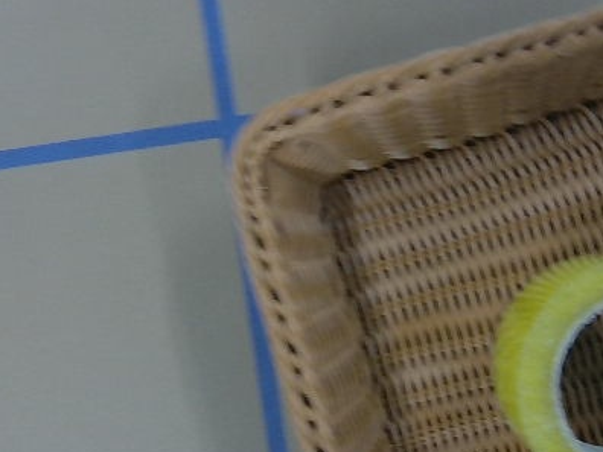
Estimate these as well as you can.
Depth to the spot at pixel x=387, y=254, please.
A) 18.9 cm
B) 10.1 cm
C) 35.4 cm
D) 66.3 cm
C
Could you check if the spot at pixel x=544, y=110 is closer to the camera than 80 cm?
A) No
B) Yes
B
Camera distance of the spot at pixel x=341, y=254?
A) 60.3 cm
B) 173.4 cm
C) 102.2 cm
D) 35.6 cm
D
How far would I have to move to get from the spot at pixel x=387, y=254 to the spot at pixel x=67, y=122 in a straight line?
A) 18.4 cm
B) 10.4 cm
A
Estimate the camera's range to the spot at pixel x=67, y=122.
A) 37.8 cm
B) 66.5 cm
A
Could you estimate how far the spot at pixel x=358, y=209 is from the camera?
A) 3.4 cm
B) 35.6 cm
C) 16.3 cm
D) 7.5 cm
B
